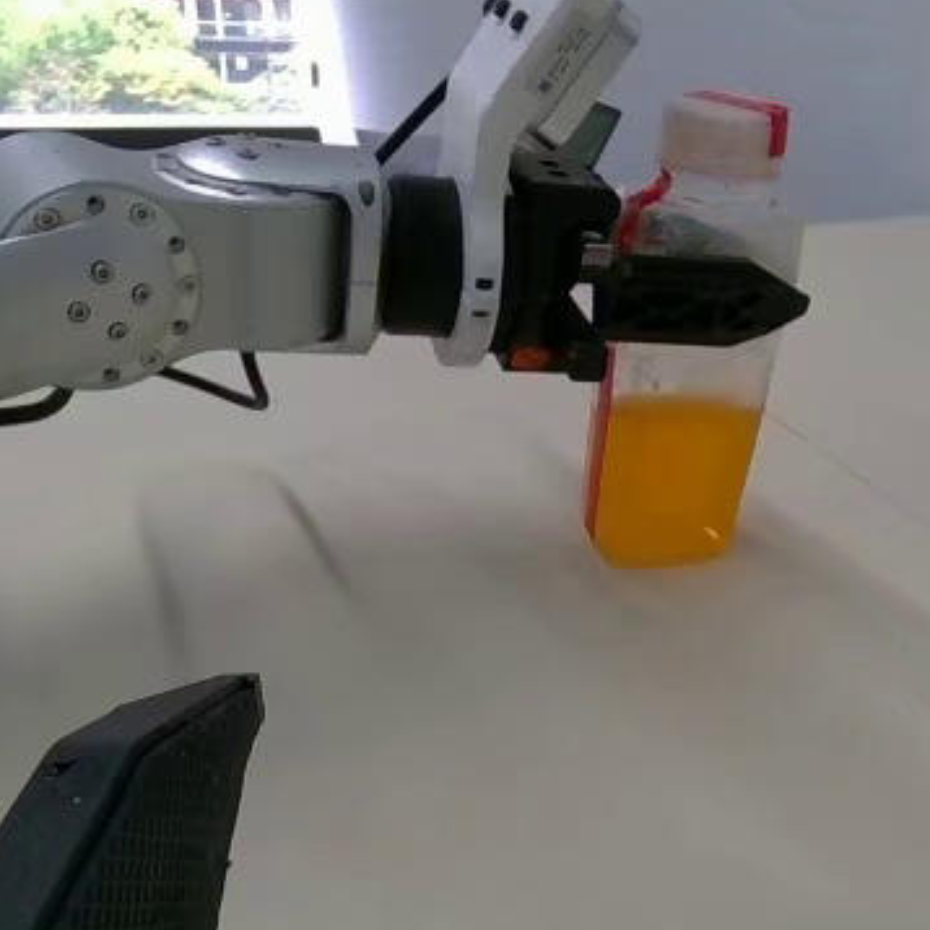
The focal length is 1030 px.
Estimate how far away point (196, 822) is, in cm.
8.4
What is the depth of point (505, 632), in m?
0.347
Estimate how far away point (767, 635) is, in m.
0.355
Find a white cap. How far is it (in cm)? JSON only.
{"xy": [715, 131], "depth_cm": 30.7}
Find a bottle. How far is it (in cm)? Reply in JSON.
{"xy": [676, 416], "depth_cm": 36.2}
